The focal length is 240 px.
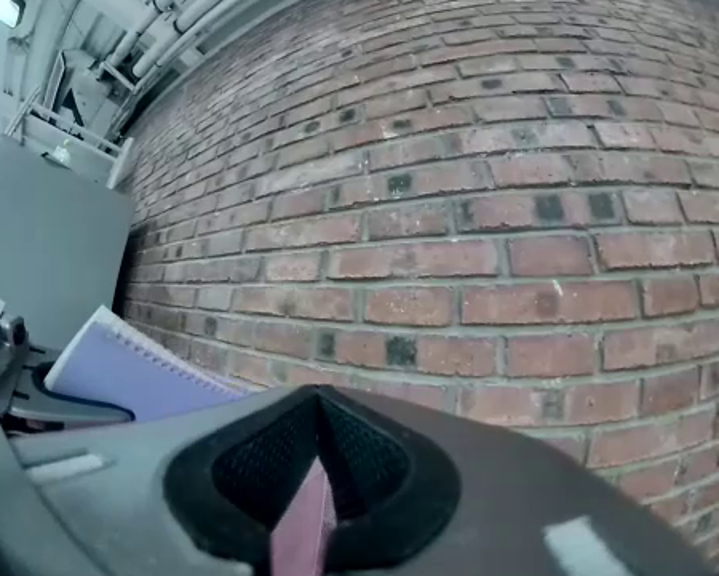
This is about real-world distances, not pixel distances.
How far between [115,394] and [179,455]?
0.596ft

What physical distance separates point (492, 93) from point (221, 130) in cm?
69.7

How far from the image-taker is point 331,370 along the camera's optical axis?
330mm

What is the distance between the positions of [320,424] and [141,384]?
0.544 ft

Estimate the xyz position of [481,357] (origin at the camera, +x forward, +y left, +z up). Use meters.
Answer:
(0.275, -0.144, -0.082)

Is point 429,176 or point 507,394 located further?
point 429,176

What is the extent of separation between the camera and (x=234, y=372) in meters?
0.384

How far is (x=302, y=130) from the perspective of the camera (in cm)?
43.1

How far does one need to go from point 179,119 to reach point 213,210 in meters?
0.738

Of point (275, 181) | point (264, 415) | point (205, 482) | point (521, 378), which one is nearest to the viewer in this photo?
point (205, 482)

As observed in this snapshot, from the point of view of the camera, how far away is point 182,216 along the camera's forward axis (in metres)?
0.536

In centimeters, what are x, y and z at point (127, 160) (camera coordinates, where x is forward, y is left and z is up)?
(95.9, 142.6, 78.9)

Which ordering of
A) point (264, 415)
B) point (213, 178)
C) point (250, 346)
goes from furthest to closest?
point (213, 178) > point (250, 346) > point (264, 415)

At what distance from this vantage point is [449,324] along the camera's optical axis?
0.960ft

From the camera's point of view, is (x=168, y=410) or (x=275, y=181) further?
(x=275, y=181)

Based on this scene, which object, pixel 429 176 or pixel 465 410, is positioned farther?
pixel 429 176

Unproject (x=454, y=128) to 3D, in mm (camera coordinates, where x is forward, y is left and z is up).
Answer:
(327, -156, 240)

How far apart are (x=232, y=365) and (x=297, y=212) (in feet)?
0.987

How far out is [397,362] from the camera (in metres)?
0.305

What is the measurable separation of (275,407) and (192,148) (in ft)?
2.911

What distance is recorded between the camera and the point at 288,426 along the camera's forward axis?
8.2 cm

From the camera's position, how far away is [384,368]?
0.308m

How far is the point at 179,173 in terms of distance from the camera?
599mm
